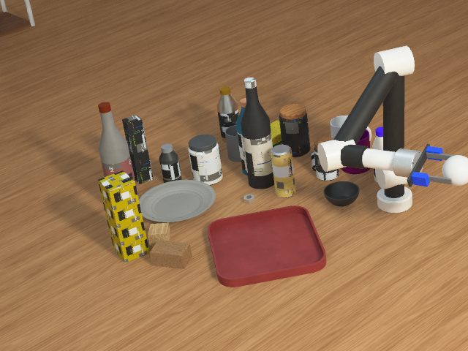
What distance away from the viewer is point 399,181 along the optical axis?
2.146 metres

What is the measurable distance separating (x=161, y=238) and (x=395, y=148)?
1.979 feet

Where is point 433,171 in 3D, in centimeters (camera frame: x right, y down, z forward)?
(52.5, -1.1, 232.8)

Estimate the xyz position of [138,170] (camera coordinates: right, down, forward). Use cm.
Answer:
(-26.2, -1.5, 243.9)

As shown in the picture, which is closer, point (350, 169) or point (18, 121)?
point (350, 169)

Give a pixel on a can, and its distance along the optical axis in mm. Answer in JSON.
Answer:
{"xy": [283, 171], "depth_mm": 2260}

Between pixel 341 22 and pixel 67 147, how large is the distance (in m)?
1.212

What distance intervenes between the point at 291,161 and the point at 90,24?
5.571ft

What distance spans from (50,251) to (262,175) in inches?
22.80

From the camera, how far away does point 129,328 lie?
75.55 inches

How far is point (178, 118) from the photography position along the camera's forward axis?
2.797m

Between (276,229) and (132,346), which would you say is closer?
(132,346)

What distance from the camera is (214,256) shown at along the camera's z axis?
207.6 cm

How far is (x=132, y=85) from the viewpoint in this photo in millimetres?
3067

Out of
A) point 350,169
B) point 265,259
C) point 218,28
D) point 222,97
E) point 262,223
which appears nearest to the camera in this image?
point 265,259

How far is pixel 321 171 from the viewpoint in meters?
2.336

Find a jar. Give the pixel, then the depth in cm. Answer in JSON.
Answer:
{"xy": [295, 129], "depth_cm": 243.4}

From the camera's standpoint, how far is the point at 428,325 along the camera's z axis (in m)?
1.811

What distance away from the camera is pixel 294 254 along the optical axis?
207.8 centimetres
